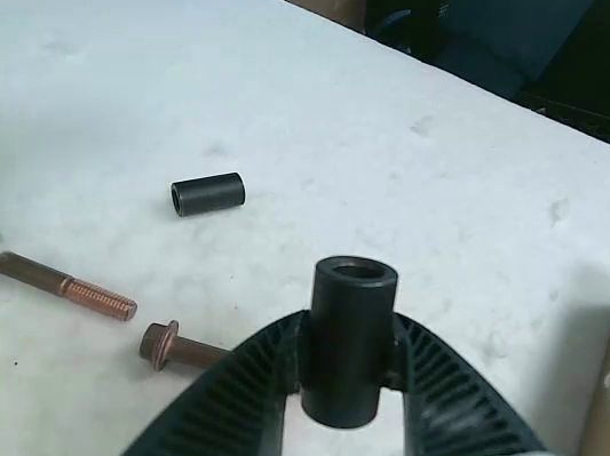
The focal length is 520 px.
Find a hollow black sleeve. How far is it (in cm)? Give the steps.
Position in the image: (350, 338)
Opposite edges: (326, 424), (364, 259)
Apparent span = sqrt((364 - 326)**2 + (424 - 259)**2) = 169 px
Actual span ~ 4.2 cm
Depth = focal length * actual span / apparent span = 520 * 4.2 / 169 = 12.9 cm
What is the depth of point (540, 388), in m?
0.24
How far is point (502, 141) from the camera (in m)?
0.38
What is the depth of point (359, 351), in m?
0.12
